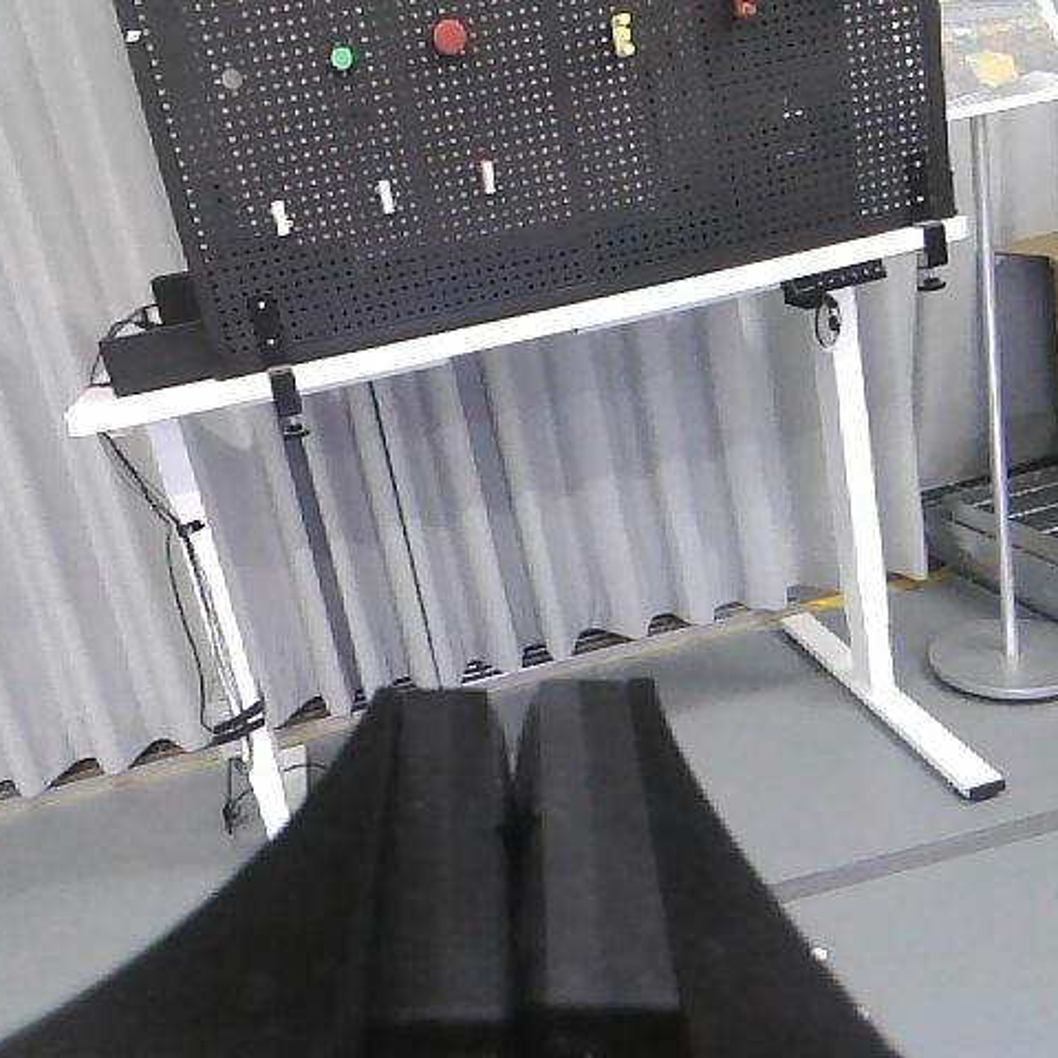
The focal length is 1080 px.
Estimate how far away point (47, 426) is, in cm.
202.6
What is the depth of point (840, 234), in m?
1.44
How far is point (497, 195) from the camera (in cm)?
133.2
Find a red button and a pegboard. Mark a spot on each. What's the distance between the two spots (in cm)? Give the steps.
Red button: at (444, 38), depth ≈ 125.6 cm
Pegboard: at (779, 131), depth ≈ 138.5 cm
Difference across the image ≈ 42.2 cm
Depth difference = 138.5 - 125.6 = 12.9 cm
Total distance = √(difference across the image² + depth difference²) = √(42.2² + 12.9²) = 44.1 cm
